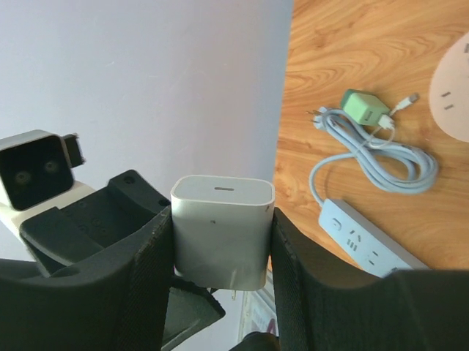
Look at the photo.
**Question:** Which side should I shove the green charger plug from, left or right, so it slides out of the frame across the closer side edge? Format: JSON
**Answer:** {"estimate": "left"}

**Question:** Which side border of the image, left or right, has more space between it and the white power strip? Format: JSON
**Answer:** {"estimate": "left"}

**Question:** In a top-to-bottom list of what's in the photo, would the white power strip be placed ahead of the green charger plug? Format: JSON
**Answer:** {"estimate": "no"}

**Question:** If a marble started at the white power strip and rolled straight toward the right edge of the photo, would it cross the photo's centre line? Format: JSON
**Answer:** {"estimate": "no"}

